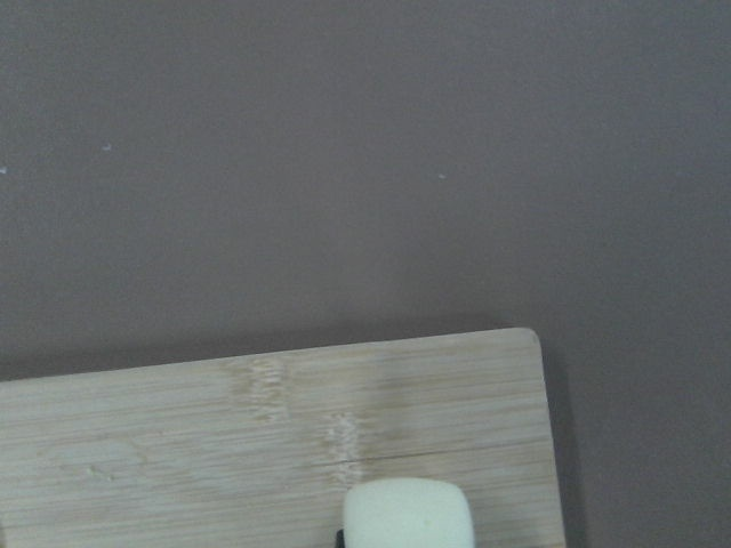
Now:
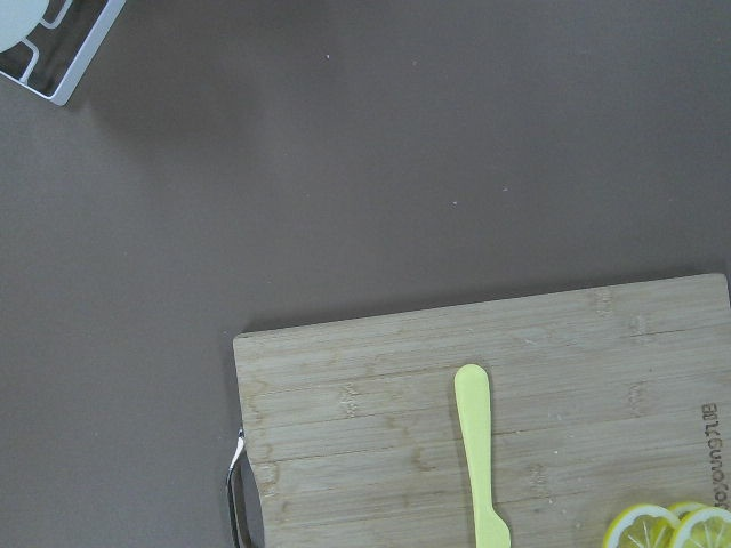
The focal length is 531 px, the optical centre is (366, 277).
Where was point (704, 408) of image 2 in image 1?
out of view
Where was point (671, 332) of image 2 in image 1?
[413, 458]
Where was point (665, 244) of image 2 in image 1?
[426, 264]
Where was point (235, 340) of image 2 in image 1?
out of view
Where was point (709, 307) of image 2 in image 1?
[501, 403]
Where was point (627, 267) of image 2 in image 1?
[346, 310]
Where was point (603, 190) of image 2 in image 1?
[304, 149]
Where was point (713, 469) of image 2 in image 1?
out of view
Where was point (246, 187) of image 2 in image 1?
out of view
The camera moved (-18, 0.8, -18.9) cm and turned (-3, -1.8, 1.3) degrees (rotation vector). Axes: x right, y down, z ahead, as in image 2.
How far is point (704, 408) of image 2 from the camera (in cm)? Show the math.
Same point in image 1: out of view, so can't triangulate
Depth by eye ≈ 34.6 cm
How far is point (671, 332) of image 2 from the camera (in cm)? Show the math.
Same point in image 1: (413, 458)
Lens distortion: small
Corrected for the turn = (413, 458) rotated by (3, 1.8, -1.3) degrees = (433, 427)
Shift in x = 433 − 671 = -238 px
Pixels from centre = 433 − 366 = 67 px
Depth = (focal length × move right − pixels from centre × move ahead) ÷ shift = (531 × (-18) − 67 × (-18.9)) ÷ (-238) = (-9558 − (-1266.3)) ÷ (-238) = -8291.7 ÷ (-238) = 34.8 cm
